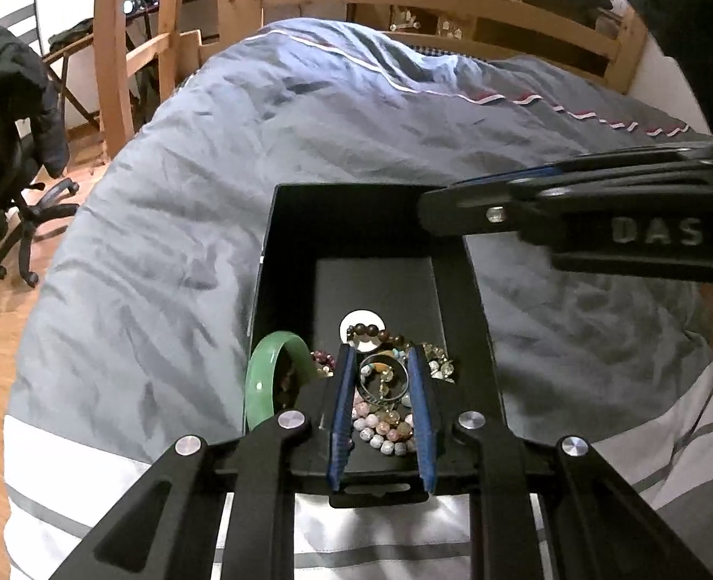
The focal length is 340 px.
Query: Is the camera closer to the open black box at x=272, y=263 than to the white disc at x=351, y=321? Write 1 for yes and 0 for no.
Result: 1
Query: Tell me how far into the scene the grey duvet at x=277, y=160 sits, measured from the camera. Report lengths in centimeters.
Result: 28.7 cm
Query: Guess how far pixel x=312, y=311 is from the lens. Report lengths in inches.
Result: 9.3 in
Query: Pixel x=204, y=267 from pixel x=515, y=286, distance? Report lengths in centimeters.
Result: 24.0 cm
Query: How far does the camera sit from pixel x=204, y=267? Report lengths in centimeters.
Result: 22.6 cm
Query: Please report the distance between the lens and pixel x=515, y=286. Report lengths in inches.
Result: 9.9 in
